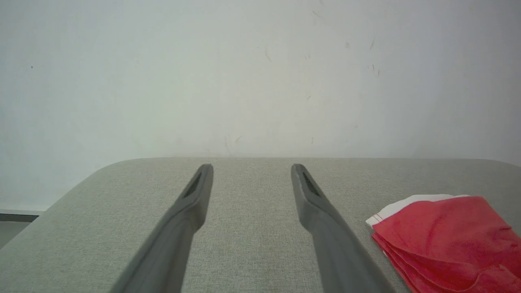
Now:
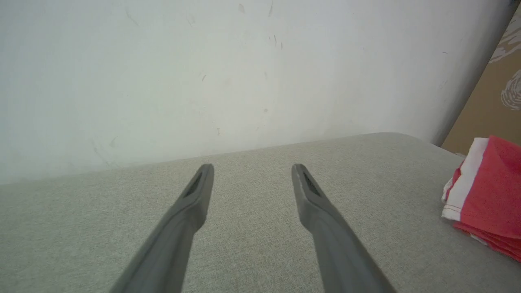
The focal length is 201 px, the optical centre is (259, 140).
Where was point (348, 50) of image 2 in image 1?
[446, 76]
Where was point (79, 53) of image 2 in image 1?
[231, 77]
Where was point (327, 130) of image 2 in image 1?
[417, 152]
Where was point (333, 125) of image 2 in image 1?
[424, 147]
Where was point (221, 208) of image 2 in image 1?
[324, 190]
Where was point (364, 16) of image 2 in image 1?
[465, 46]
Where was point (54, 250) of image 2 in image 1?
[226, 192]
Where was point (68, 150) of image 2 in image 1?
[210, 140]
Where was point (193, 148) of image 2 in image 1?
[290, 151]
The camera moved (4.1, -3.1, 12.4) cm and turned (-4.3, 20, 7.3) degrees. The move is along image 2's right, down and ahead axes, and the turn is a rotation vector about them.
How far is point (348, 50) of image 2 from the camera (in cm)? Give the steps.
Same point in image 1: (446, 76)
Lens distortion: too large to triangulate
Depth by eye ~ 51.8 cm
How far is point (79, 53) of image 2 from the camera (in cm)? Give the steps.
Same point in image 1: (231, 77)
Lens distortion: too large to triangulate
Depth by eye ~ 33.3 cm
